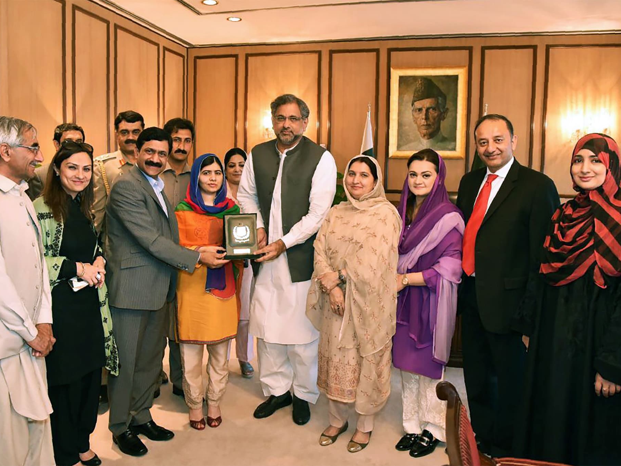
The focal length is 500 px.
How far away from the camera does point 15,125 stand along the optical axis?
2.02 meters

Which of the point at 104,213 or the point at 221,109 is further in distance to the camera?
the point at 221,109

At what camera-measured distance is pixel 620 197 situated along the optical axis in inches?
79.0

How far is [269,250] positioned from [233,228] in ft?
0.92

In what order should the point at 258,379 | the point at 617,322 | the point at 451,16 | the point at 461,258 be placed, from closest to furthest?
the point at 617,322, the point at 461,258, the point at 258,379, the point at 451,16

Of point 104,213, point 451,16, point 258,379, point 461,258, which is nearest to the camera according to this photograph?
point 461,258

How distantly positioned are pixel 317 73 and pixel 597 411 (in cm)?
554

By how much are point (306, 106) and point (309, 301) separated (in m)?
1.27

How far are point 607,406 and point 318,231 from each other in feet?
5.61

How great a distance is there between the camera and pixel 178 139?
3.59 meters

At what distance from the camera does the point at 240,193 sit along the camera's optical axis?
3.40 metres

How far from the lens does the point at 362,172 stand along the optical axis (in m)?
2.81

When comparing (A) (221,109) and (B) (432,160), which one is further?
(A) (221,109)

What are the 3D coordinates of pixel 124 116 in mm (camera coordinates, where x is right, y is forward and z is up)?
(-1380, 3686, 865)

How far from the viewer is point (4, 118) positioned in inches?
80.7

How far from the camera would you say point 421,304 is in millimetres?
2798

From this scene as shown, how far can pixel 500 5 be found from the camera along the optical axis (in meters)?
5.13

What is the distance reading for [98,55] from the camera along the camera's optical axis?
16.8ft

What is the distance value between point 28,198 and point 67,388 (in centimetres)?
94

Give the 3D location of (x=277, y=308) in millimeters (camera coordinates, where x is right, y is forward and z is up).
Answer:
(-215, 3202, -485)

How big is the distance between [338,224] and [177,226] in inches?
36.9

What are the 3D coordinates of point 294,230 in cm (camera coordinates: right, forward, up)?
(-10, 309, 1)

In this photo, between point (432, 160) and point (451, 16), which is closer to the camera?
point (432, 160)
